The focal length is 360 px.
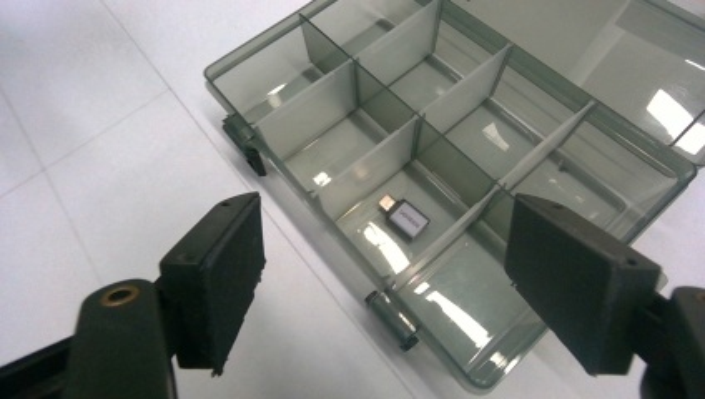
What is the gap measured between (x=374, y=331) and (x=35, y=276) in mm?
188

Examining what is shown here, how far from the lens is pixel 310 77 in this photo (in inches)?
9.23

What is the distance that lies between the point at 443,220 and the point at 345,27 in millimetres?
138

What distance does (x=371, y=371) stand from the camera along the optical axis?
0.165 metres

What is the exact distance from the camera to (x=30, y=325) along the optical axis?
0.187m

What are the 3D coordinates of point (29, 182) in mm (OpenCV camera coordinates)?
(-200, -10, 222)

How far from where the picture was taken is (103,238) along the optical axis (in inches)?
8.00

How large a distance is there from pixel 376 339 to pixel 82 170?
0.670 ft

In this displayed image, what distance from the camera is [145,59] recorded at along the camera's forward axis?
0.835 feet

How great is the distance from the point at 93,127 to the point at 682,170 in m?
0.320

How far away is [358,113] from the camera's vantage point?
8.65 inches

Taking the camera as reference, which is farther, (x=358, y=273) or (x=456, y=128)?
(x=456, y=128)

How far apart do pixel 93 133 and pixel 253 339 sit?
0.566 feet

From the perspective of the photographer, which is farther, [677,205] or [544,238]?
[677,205]

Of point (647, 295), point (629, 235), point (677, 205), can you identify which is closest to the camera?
point (647, 295)

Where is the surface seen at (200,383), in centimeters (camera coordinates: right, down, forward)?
(-7.2, 8.7, 17.0)

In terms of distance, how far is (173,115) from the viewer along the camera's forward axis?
233 mm

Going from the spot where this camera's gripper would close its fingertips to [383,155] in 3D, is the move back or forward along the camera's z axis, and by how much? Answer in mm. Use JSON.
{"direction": "forward", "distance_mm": 59}

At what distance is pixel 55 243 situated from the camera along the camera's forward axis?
20.4cm

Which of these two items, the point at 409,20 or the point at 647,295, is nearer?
the point at 647,295

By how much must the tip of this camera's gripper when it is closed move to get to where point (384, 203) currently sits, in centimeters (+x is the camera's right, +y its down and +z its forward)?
(0.9, -0.4, 8.0)

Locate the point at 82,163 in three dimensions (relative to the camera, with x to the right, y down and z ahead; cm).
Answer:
(-16.9, -2.2, 22.4)

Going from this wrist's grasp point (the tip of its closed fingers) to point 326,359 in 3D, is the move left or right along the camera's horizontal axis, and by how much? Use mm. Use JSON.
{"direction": "left", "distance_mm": 21}

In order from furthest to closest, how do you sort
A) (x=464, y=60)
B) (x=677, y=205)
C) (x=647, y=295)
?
(x=464, y=60) > (x=677, y=205) > (x=647, y=295)

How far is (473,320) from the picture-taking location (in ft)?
0.557

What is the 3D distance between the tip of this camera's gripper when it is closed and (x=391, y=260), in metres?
0.077
